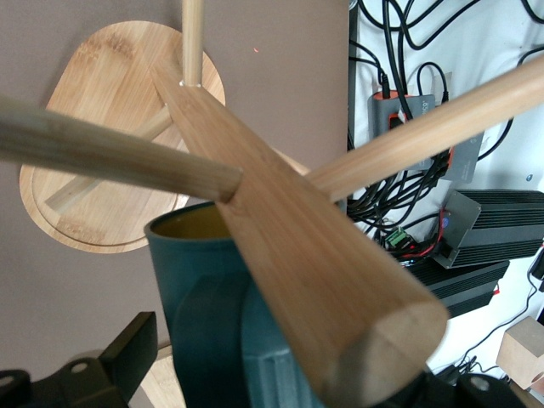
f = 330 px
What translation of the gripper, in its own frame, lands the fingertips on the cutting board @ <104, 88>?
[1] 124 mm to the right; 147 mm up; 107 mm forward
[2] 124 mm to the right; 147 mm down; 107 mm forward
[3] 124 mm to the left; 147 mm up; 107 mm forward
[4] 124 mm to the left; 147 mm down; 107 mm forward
[3]
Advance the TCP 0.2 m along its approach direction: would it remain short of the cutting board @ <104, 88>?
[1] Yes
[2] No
[2]
